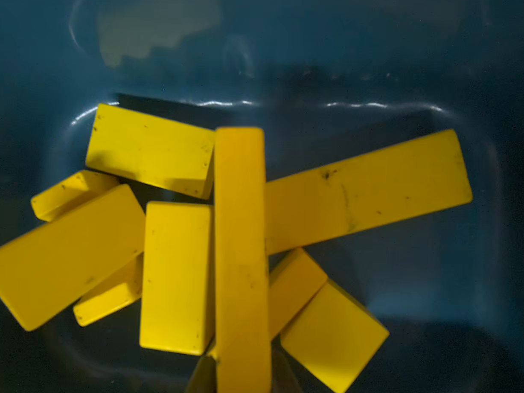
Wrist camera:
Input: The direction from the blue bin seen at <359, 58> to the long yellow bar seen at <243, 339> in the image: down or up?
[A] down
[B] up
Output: [A]
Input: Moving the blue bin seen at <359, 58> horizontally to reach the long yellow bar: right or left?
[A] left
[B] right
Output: [A]
